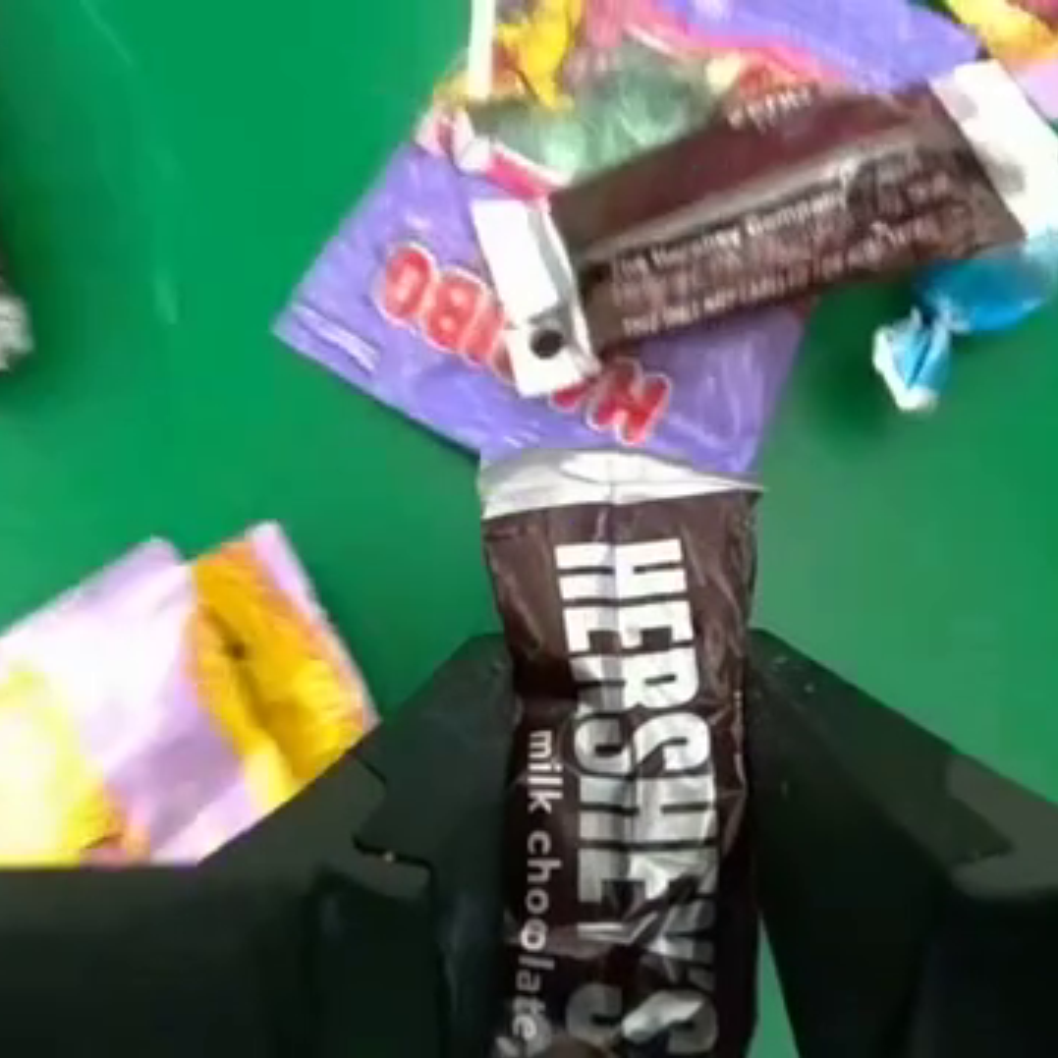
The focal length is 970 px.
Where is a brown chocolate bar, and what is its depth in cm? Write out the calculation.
Position in the image: (832, 190)
Opposite edges: (498, 297), (1039, 120)
Size in the image = √((1039 - 498)² + (297 - 120)²) = 569 px
Actual size ≈ 7.6 cm
Distance from the camera = focal length × actual size / size in the image = 970 × 7.6 / 569 = 13.0 cm
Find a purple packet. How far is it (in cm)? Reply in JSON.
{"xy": [393, 313], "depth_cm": 14.8}
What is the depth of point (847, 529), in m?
0.146
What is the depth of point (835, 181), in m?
0.128
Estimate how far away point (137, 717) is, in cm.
12.2
